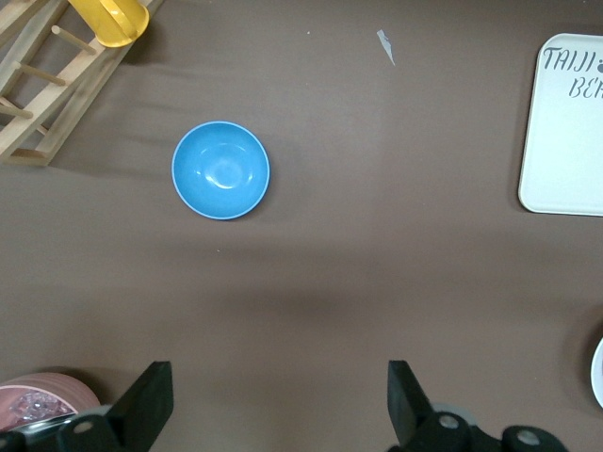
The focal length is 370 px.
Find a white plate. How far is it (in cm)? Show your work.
Location: (562, 171)
Endpoints: (561, 34), (561, 213)
Size in pixels = 213 − 34 = 179 px
Physical size ≈ 27.0 cm
Depth = focal length × physical size / size in pixels = 370 × 27.0 / 179 = 55.8 cm
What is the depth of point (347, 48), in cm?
53.6
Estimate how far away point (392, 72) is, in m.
0.543
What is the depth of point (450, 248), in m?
0.586
